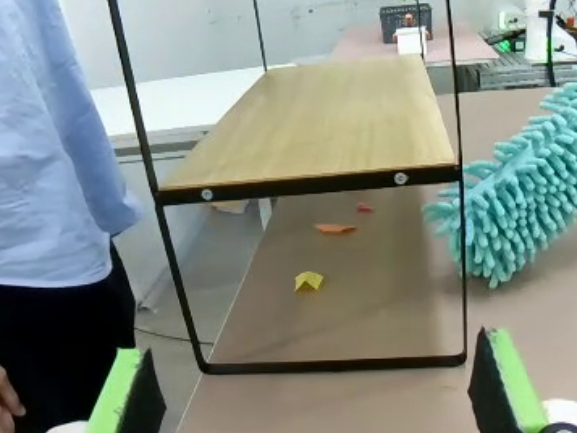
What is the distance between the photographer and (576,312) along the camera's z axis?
1.444 ft

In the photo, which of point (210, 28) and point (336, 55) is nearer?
point (336, 55)

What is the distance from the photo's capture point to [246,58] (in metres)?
3.592

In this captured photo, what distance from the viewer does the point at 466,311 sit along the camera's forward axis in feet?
1.407

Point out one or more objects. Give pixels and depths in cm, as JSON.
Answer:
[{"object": "duster", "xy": [551, 160], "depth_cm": 44.7}]

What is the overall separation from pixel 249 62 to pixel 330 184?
3384 millimetres

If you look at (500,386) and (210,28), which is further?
(210,28)

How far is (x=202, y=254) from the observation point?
7.832 feet

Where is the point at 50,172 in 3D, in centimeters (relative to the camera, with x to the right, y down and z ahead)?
(-26.3, -4.8, 60.6)

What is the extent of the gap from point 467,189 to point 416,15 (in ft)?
6.072

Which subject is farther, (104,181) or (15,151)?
(104,181)

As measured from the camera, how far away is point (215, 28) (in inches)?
137.82

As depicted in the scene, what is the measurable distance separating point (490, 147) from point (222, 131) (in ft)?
1.534

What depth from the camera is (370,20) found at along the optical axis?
136.00 inches

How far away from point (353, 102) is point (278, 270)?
0.188m

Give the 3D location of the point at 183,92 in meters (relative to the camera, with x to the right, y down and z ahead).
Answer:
(-0.286, -0.336, 1.542)

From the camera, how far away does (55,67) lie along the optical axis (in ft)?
2.139

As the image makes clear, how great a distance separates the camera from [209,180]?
0.389 metres
